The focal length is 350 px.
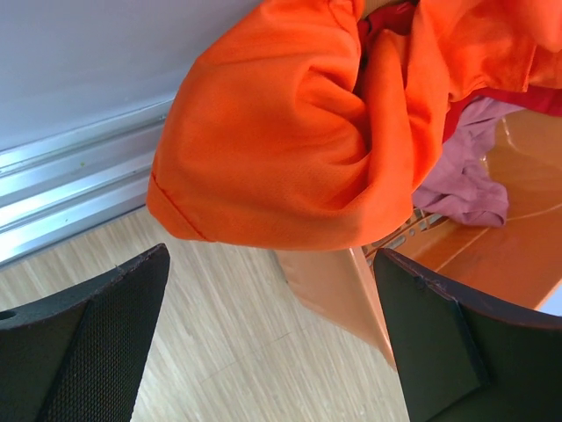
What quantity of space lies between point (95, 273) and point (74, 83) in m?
0.144

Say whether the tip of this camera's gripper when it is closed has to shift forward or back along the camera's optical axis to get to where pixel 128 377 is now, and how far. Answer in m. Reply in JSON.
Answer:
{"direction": "back", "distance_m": 0.041}

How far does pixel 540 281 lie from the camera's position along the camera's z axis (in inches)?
11.80

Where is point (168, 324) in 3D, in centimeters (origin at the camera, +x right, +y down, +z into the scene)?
(-10.0, 9.8, 30.1)

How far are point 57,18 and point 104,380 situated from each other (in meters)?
0.136

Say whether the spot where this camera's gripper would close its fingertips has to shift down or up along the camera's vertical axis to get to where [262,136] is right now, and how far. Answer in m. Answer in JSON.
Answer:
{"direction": "up", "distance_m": 0.053}

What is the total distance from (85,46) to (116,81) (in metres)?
0.059

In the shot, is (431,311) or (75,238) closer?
(431,311)

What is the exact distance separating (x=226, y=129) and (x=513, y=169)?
0.442 m

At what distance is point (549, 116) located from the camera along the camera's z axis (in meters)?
0.402

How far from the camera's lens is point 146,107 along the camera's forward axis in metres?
0.301

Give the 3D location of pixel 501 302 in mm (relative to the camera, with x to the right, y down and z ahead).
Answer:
(57, 23, 89)

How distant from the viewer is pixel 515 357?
0.065 m

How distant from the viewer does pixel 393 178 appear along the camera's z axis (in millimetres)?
174

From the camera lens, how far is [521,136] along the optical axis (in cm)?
43.0

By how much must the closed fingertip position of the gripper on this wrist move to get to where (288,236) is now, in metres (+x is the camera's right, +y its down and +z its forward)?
(0.006, -0.008, 0.009)

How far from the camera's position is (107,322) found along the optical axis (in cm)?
9.4

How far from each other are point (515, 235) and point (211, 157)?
37.9 cm

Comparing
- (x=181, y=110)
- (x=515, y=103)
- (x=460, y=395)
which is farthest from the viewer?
(x=515, y=103)

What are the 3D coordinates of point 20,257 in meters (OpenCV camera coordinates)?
(-0.190, 0.032, 0.247)

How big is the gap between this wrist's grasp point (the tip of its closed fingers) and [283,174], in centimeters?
3.5

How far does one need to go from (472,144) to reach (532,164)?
7.4 centimetres

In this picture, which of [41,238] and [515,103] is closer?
[41,238]

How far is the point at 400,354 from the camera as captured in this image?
121 millimetres

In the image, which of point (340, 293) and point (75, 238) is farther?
point (75, 238)

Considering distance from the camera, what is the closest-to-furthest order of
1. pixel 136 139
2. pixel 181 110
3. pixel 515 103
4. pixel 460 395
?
pixel 460 395 < pixel 181 110 < pixel 136 139 < pixel 515 103

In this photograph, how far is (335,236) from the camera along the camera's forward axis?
6.21 inches
